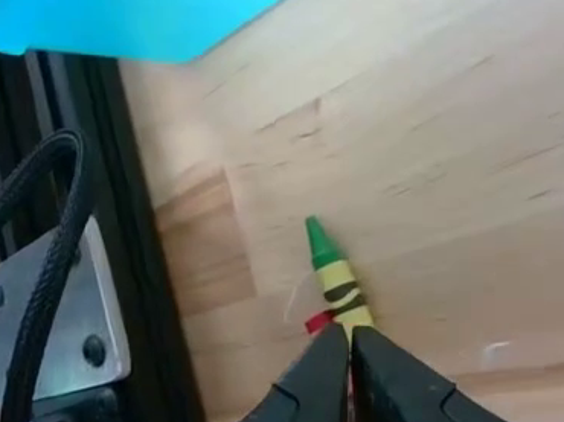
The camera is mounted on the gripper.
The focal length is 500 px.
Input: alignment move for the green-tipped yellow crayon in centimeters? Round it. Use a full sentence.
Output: In the wrist camera view, aligning the jaws with the green-tipped yellow crayon takes a move of 0 centimeters to the left and 1 centimeter up.
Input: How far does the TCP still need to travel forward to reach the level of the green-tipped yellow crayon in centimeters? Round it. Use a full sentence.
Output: In the pointing direction, the distance still to close between the jaws and the green-tipped yellow crayon is 2 centimeters.
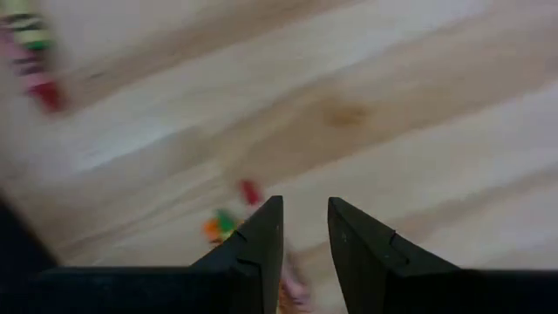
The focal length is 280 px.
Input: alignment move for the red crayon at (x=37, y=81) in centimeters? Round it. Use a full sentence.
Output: In the wrist camera view, aligning the jaws with the red crayon at (x=37, y=81) takes a move of 12 centimeters to the left and 5 centimeters up.
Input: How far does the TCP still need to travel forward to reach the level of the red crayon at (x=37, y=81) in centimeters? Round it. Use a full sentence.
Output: In the pointing direction, the distance still to close between the jaws and the red crayon at (x=37, y=81) is 3 centimeters.
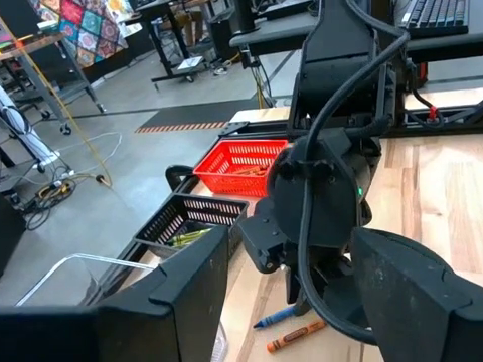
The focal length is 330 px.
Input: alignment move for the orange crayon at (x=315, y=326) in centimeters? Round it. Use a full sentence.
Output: In the wrist camera view, aligning the jaws with the orange crayon at (x=315, y=326) takes a move of 5 centimeters to the right and 22 centimeters down.
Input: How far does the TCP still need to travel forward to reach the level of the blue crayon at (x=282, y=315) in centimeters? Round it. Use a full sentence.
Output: In the pointing direction, the distance still to close between the jaws and the blue crayon at (x=282, y=315) is 21 centimeters.
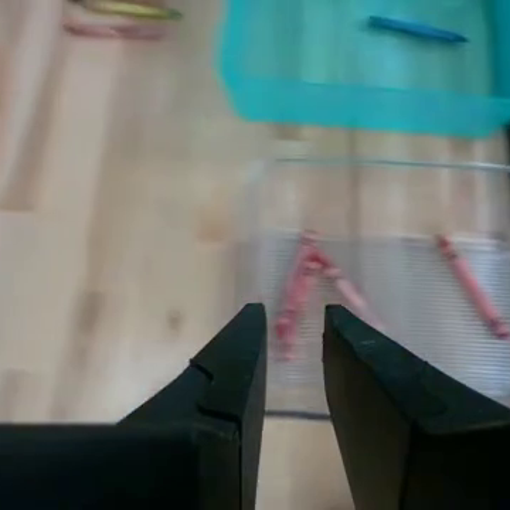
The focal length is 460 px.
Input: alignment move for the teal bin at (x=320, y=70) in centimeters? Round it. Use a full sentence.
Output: In the wrist camera view, aligning the jaws with the teal bin takes a move of 5 centimeters to the right and 6 centimeters up.
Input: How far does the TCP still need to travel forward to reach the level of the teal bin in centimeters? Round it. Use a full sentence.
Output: In the pointing direction, the distance still to close between the jaws and the teal bin is 36 centimeters.
